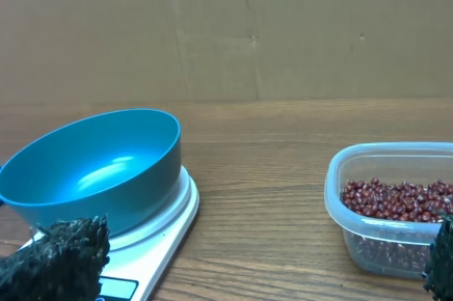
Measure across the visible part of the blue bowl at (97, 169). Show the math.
Real size ~ 16.0 cm
Edges: (0, 172), (178, 172)
Size in pixels = 178 - 0 = 178 px
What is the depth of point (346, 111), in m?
0.57
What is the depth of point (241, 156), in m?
0.48
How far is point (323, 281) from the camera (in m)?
0.29
